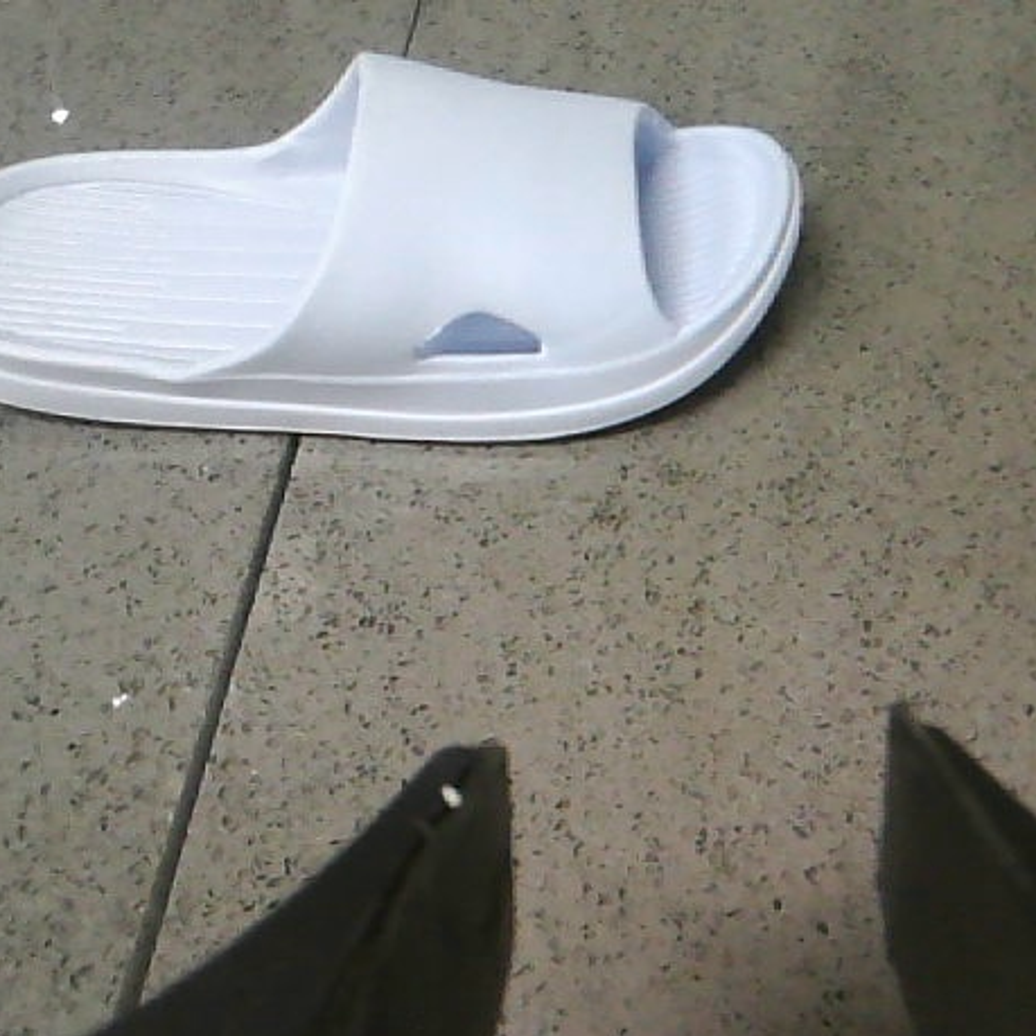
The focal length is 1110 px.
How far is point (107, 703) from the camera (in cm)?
25.7
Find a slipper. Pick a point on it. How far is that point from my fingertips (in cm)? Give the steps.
Where the fingertips would meet: pixel (698, 820), depth ≈ 11.7 cm
Slipper: pixel (463, 258), depth ≈ 27.4 cm
Forward = object depth - fingertip depth = 27.4 - 11.7 = 15.7 cm
Right of the fingertips ≈ -5.4 cm
Down from the fingertips ≈ -9.5 cm
Total distance = √(forward² + right² + down²) = √(15.7² + (-5.4)² + (-9.5)²) = 19.1 cm
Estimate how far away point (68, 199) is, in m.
0.31
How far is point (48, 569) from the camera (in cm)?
27.7
